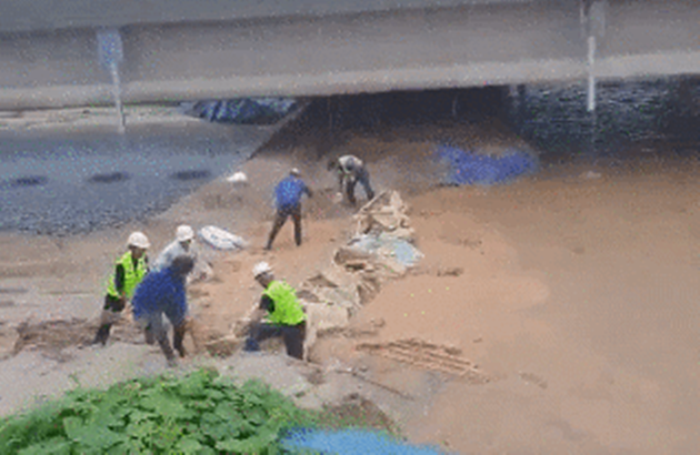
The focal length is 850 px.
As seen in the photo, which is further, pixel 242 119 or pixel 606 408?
pixel 242 119

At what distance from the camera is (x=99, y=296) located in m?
12.0

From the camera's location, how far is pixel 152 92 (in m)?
16.7

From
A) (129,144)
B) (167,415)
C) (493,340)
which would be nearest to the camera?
(167,415)

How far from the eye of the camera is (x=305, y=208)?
16.9 m

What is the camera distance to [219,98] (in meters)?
16.8

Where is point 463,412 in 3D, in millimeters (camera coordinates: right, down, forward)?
(1086, 1765, 8133)

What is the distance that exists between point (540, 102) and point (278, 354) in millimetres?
19416

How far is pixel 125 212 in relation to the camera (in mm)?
17594

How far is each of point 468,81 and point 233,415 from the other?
11322 millimetres

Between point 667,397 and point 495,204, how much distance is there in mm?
8030

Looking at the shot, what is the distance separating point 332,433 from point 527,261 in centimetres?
724

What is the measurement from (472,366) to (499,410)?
0.94 m

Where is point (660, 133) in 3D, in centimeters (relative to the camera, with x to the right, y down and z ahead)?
(772, -233, 2120)

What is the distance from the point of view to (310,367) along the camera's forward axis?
8.23 metres

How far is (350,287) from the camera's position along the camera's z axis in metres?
11.1

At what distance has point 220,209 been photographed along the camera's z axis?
17.0m

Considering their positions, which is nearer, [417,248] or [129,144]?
[417,248]

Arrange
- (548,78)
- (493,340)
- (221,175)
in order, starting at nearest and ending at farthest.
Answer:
(493,340), (548,78), (221,175)

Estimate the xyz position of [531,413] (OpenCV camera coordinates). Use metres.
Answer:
(1.74, 1.79, 8.18)

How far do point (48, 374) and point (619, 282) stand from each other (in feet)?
25.2

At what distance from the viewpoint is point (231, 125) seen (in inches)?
986

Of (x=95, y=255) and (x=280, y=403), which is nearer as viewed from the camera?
(x=280, y=403)
